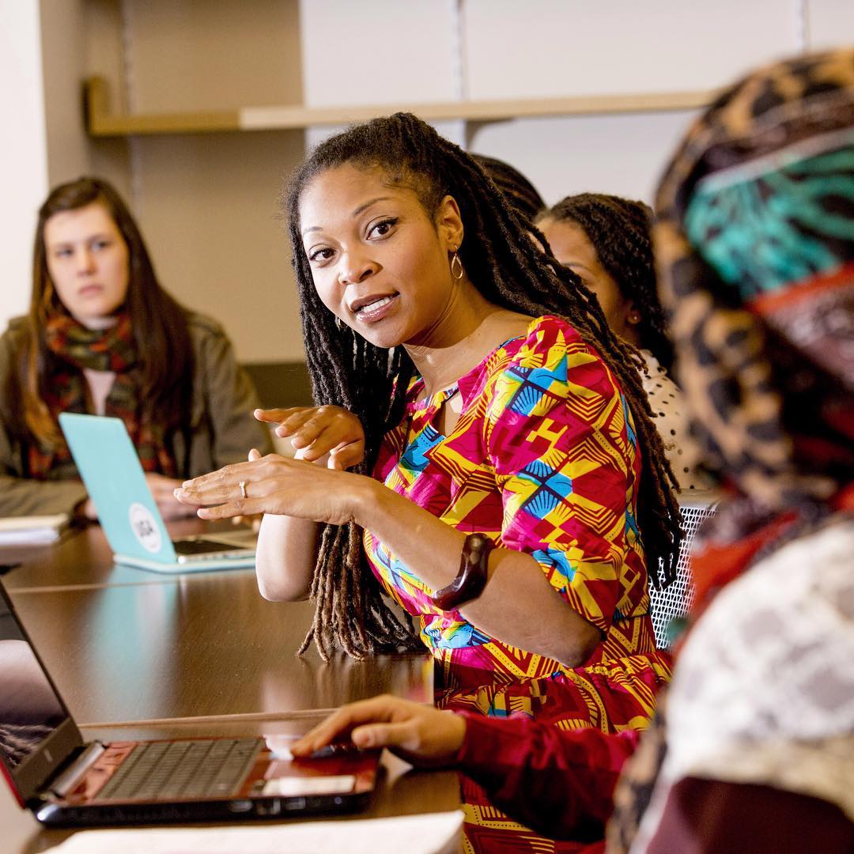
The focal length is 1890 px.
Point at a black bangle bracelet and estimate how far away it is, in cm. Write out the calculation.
Location: (467, 575)
Endpoints: (447, 610), (488, 537)
Apparent size = √((488 - 447)² + (610 - 537)²) = 84 px
Physical size ≈ 9.1 cm
Distance from the camera = focal length · physical size / apparent size = 1890 · 9.1 / 84 = 204.8 cm
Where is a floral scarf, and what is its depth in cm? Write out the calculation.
Location: (76, 396)
Endpoints: (66, 314), (145, 470)
Apparent size = √((145 - 66)² + (470 - 314)²) = 175 px
Physical size ≈ 33.3 cm
Distance from the camera = focal length · physical size / apparent size = 1890 · 33.3 / 175 = 359.6 cm
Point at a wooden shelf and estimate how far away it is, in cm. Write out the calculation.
Location: (354, 115)
Endpoints: (89, 119), (713, 98)
Apparent size = √((713 - 89)² + (119 - 98)²) = 624 px
Physical size ≈ 140.0 cm
Distance from the camera = focal length · physical size / apparent size = 1890 · 140.0 / 624 = 424.0 cm
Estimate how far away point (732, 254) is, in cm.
145.7
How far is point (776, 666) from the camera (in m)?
1.445
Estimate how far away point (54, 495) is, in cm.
335.6
